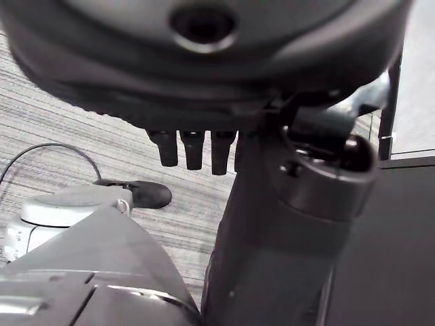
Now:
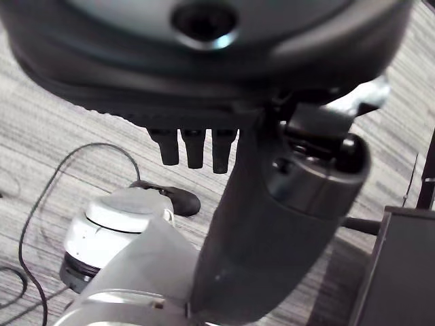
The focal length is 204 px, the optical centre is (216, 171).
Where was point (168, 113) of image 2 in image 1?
on the gripper
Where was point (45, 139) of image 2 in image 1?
hidden
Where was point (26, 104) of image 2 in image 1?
hidden
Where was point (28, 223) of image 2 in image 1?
hidden
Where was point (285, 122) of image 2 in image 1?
on the gripper
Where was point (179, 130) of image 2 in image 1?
on the gripper
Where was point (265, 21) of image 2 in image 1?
on the gripper
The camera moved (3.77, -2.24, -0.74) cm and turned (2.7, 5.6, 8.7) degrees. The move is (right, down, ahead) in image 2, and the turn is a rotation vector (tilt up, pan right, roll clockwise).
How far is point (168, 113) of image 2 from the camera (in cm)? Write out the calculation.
Same point in image 1: it moves with the camera, so can't triangulate
Depth by eye: about 5.9 cm
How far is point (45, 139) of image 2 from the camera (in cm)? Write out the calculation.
Same point in image 1: hidden, so can't triangulate
Depth by eye: about 83.4 cm
